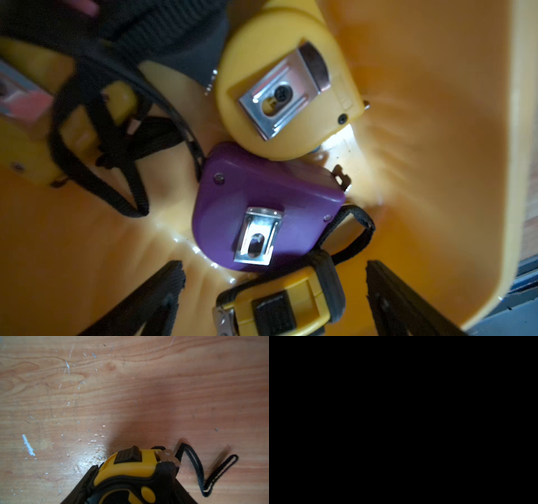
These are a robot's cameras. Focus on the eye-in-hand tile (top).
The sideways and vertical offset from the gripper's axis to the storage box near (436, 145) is 7cm right and 6cm up.
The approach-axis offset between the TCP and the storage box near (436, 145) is 1cm.
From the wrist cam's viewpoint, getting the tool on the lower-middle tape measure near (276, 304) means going down.
